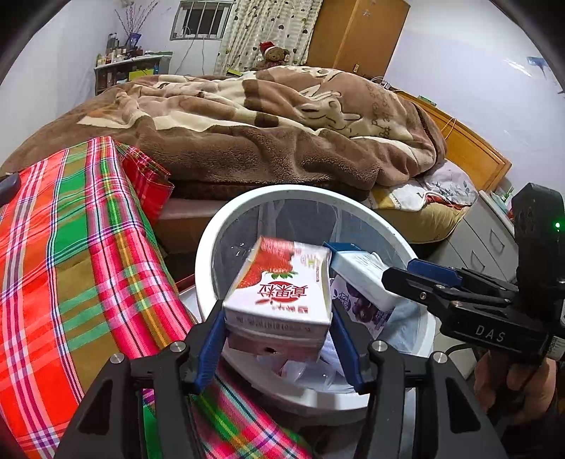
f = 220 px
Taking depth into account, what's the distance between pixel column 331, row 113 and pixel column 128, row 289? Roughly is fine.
31 inches
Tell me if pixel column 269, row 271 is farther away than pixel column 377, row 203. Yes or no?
No
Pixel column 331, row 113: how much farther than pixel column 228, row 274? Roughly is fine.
18 inches
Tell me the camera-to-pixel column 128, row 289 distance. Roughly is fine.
5 inches
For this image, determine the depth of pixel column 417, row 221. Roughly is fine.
27 inches
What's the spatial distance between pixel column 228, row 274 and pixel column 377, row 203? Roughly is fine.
20 inches
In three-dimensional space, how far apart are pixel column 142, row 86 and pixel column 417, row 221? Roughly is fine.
53 inches
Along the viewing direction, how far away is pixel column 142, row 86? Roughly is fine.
26 inches
